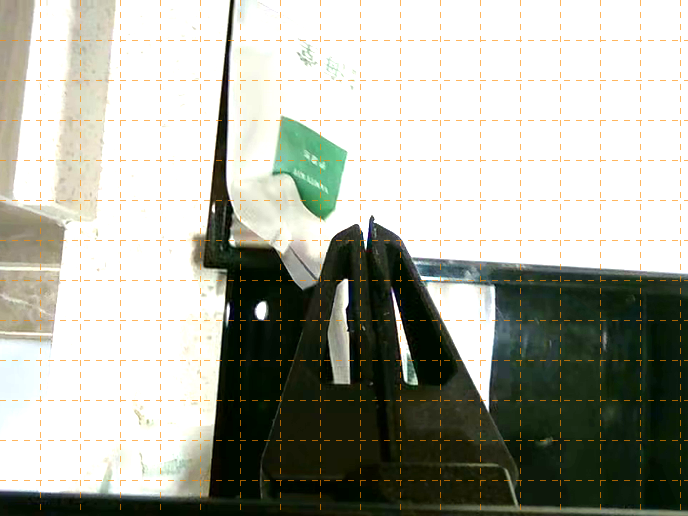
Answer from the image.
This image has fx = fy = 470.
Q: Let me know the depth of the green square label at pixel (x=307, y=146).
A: 14.1 cm.
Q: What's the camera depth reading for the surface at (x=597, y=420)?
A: 22.6 cm.
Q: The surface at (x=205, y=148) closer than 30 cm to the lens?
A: Yep.
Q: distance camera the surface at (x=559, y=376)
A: 22.8 cm.
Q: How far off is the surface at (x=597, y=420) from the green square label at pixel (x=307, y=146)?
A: 19.3 cm.
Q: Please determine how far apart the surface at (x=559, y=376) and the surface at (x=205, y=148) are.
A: 21.6 cm.
